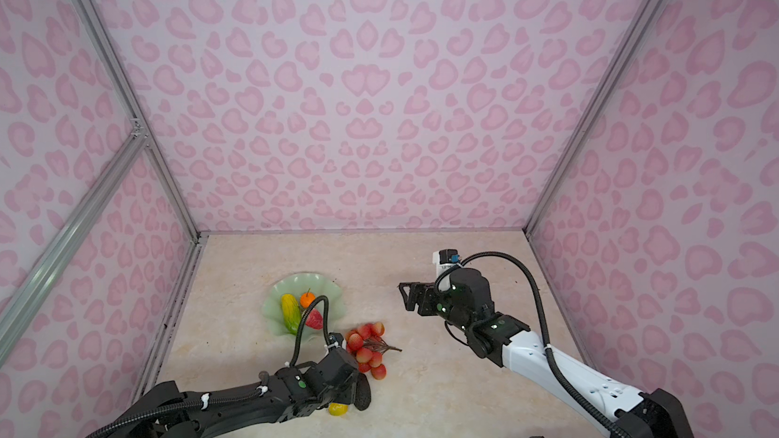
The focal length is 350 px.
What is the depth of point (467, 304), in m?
0.622
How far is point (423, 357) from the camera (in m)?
0.937
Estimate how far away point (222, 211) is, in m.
1.204
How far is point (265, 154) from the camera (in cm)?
104.1
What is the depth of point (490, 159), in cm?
106.0
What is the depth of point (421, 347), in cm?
96.2
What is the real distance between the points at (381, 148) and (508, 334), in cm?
65.8
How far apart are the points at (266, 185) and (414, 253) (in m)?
0.533
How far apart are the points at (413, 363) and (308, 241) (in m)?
0.537
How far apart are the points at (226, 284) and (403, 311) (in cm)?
55.1
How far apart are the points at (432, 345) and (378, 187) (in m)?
0.516
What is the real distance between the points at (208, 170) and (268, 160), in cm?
19.2
